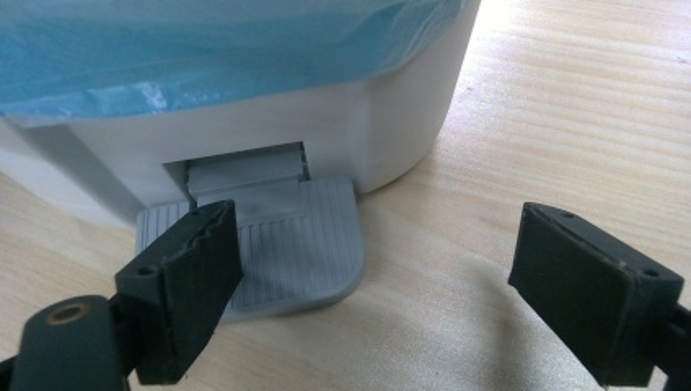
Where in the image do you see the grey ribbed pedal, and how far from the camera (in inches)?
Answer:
(286,245), 4.0 inches
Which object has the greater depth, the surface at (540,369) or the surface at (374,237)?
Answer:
surface at (374,237)
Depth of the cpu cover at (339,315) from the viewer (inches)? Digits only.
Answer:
not in frame
